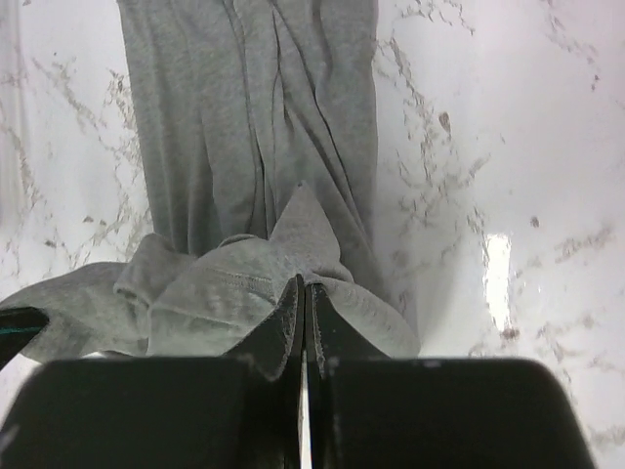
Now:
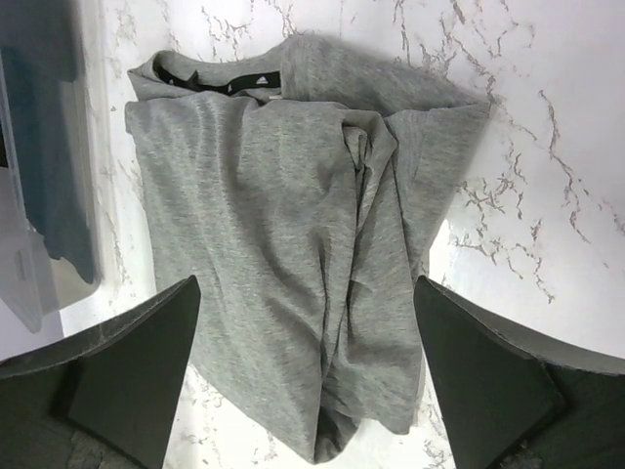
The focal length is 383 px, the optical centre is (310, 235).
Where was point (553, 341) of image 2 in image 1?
on the gripper
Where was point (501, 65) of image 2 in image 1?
out of view
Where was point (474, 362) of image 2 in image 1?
on the gripper
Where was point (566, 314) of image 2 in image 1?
[484, 39]
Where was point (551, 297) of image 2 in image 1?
[472, 31]
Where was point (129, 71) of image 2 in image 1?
out of view
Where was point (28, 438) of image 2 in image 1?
on the gripper
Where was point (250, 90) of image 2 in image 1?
out of view
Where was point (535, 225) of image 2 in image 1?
out of view
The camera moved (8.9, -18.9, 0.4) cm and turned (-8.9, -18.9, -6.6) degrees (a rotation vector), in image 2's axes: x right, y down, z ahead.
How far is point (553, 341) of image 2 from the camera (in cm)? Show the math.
Match in image 1: it moves with the camera, so can't triangulate
Depth ≈ 8.6 cm
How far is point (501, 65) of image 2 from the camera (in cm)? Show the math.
Match in image 1: out of view, so can't triangulate
Depth ≈ 17.6 cm
